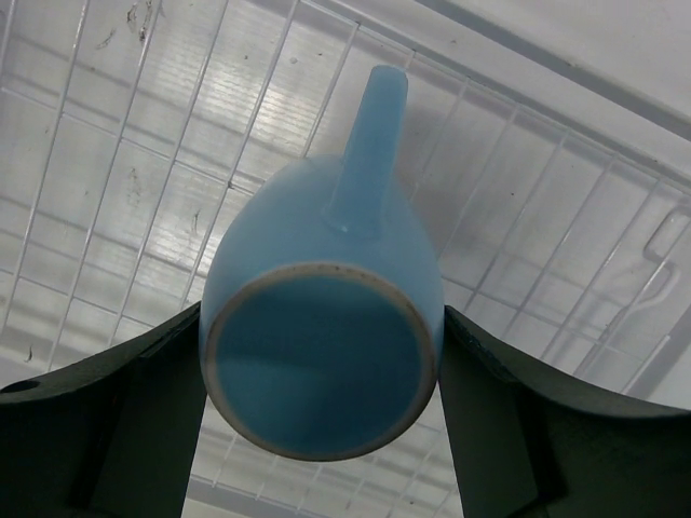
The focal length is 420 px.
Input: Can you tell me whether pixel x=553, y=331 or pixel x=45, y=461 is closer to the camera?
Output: pixel x=45, y=461
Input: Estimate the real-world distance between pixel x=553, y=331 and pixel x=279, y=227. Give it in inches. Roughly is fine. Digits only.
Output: 9
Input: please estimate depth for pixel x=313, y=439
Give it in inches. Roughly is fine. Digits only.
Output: 5
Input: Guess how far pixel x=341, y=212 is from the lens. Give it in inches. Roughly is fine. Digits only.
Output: 4
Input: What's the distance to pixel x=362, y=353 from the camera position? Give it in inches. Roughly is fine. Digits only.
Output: 4
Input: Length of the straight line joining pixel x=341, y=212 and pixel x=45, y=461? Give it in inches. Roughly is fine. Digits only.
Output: 3
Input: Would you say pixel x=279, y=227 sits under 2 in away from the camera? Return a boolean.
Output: false
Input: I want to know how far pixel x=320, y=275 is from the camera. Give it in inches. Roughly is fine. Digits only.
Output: 4
